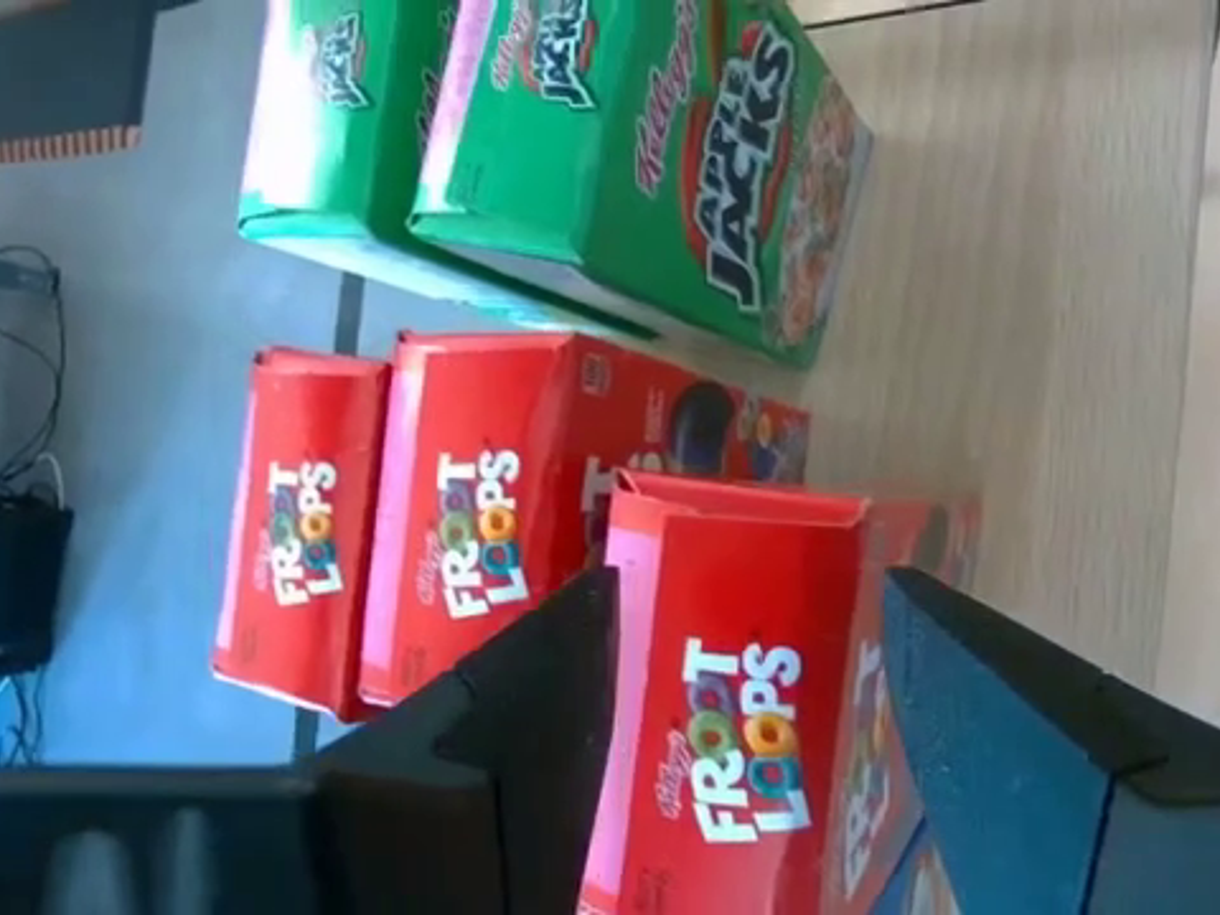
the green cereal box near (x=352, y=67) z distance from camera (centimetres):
16.0
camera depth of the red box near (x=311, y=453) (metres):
0.157
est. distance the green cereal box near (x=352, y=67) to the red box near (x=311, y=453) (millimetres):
76
